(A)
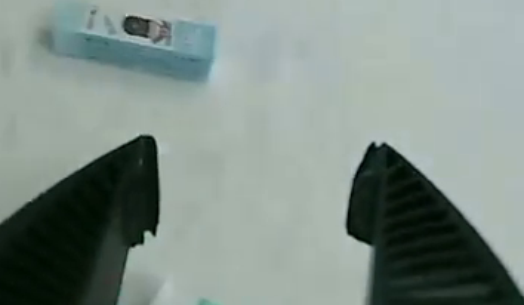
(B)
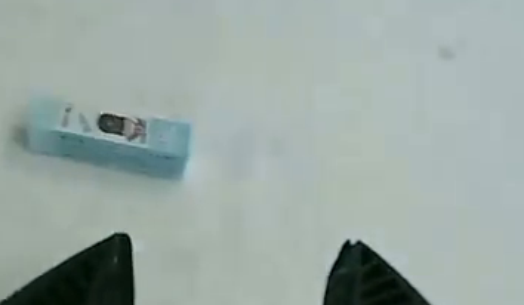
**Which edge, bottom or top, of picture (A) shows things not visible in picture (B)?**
Bottom

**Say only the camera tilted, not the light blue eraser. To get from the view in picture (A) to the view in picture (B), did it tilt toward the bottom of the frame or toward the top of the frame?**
Toward the top of the frame

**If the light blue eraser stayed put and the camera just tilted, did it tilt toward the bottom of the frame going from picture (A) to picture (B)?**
No

